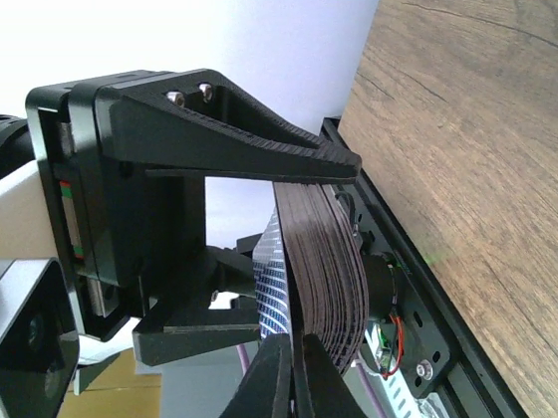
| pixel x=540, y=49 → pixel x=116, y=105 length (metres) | 0.259 |
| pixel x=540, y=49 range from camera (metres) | 0.242 |
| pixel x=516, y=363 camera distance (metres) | 0.242 |
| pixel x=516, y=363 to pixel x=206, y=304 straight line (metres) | 0.206 |
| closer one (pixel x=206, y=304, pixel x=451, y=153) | pixel x=206, y=304 |
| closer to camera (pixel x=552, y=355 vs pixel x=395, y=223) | pixel x=552, y=355 |
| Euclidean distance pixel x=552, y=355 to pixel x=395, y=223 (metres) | 0.192 |
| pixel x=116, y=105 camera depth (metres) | 0.110 |
